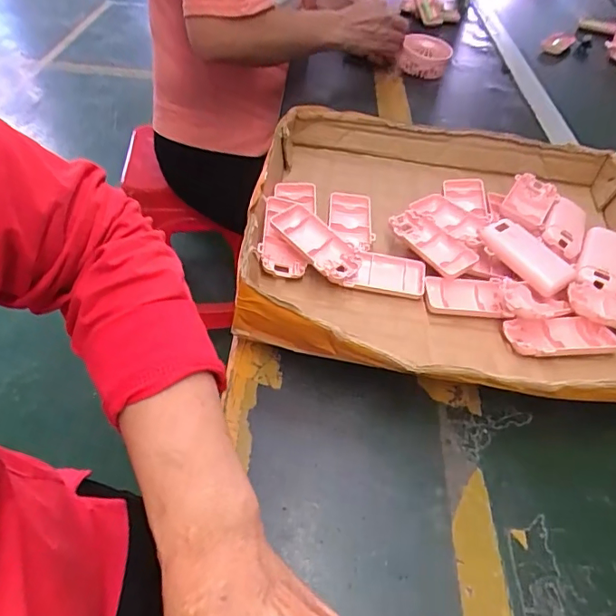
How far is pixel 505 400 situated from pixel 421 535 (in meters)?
0.139

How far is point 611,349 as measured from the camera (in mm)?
436

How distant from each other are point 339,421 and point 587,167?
0.459 m

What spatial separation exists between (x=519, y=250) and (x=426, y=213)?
10.4 centimetres

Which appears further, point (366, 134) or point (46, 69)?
point (46, 69)

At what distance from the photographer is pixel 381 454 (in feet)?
1.253

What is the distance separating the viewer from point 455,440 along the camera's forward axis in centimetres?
39.3

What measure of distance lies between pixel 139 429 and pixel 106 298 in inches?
2.99

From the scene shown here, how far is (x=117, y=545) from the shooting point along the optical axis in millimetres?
417

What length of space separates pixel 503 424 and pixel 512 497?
0.061 m

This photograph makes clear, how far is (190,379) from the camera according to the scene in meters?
0.277

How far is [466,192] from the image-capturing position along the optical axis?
589 mm

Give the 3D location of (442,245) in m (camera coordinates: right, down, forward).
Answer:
(0.137, -0.063, 0.513)

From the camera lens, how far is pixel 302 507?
1.134 ft

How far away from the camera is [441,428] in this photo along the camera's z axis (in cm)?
39.9

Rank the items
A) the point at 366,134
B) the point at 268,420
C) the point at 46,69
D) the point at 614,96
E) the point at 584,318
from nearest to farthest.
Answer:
1. the point at 268,420
2. the point at 584,318
3. the point at 366,134
4. the point at 614,96
5. the point at 46,69

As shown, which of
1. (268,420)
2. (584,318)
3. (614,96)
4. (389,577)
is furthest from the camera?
(614,96)

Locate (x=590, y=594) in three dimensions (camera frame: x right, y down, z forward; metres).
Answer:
(0.182, 0.185, 0.325)

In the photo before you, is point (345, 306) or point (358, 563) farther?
point (345, 306)

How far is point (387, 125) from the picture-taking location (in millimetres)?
600

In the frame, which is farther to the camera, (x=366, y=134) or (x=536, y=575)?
(x=366, y=134)

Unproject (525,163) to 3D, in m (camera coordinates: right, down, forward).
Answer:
(0.270, -0.179, 0.627)

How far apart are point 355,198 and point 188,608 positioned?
0.435 metres
